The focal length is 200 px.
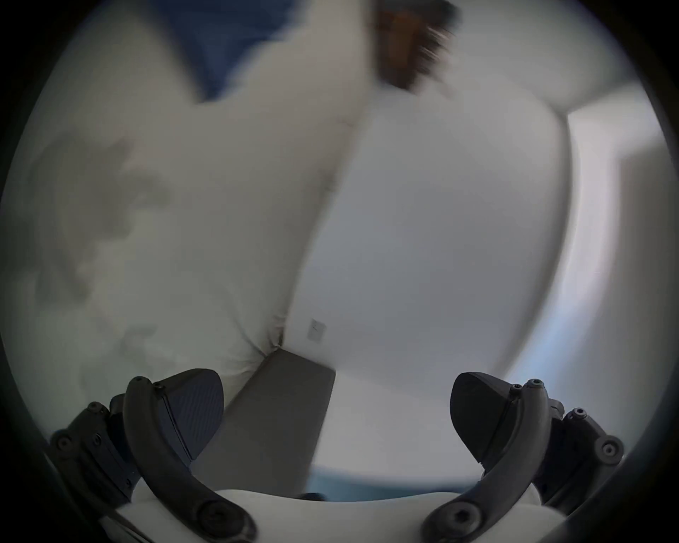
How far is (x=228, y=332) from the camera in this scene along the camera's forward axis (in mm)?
726

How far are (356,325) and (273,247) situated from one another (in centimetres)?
79.9

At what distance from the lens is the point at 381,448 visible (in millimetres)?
864

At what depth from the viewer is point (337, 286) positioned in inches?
53.07

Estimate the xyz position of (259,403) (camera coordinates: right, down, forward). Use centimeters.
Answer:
(-44.3, 72.1, 89.4)

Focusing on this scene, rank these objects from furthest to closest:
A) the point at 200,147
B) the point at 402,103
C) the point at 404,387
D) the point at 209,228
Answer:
the point at 404,387 > the point at 402,103 > the point at 209,228 > the point at 200,147

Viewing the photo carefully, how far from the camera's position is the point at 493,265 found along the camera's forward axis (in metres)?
1.19

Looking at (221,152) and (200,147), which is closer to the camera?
(200,147)

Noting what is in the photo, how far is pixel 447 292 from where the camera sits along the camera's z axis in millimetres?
1266

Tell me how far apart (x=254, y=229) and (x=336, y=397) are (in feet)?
3.93

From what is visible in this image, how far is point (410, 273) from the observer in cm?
128.0

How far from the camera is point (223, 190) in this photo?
43.8cm

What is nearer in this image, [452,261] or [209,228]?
[209,228]

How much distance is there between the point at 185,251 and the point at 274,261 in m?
0.56

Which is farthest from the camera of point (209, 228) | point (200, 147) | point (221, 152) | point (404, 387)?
point (404, 387)

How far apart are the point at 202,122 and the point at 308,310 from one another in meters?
1.26

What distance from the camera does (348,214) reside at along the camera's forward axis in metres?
1.27

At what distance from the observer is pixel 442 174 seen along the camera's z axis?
45.62 inches

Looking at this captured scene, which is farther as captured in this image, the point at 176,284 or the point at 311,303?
the point at 311,303

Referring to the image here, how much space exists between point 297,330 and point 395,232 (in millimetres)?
973

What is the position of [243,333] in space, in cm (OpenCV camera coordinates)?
(-46.3, 29.3, 86.9)

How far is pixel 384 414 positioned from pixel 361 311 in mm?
776

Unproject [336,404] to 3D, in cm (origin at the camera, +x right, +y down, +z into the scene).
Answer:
(-2.0, 88.4, 115.8)
